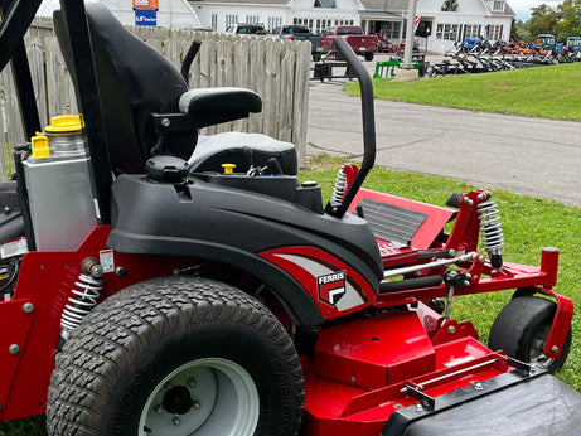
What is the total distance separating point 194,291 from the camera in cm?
261

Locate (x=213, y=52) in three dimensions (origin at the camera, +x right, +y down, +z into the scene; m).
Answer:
(-0.87, -1.85, 8.77)

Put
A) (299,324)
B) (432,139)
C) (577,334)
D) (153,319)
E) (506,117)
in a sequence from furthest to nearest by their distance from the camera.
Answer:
1. (506,117)
2. (432,139)
3. (577,334)
4. (299,324)
5. (153,319)

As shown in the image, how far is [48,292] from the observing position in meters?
2.72

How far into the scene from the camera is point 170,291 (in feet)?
8.52

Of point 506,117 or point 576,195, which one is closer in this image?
point 576,195

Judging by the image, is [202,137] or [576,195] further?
[576,195]

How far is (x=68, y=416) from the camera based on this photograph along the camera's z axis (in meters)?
2.38

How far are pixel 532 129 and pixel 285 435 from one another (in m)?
13.3

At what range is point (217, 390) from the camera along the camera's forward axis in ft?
9.31

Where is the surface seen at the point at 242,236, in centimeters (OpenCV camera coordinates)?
(-17, 7, 278)

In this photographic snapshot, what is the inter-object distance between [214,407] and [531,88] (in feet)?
66.4

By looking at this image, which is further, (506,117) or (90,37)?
(506,117)

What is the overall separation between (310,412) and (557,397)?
1.06 m

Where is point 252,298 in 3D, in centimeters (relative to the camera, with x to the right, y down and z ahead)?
(-14, 29, 276)

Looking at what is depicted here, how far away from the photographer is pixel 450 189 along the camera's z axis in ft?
27.6

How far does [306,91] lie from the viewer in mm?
9683

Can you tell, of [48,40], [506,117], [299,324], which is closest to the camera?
[299,324]

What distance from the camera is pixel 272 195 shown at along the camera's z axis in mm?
2982

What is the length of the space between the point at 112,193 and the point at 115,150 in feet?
0.85

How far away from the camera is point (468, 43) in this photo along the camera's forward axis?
37.2 metres

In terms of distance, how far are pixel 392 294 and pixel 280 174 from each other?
0.80 m

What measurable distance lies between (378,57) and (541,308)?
40235mm
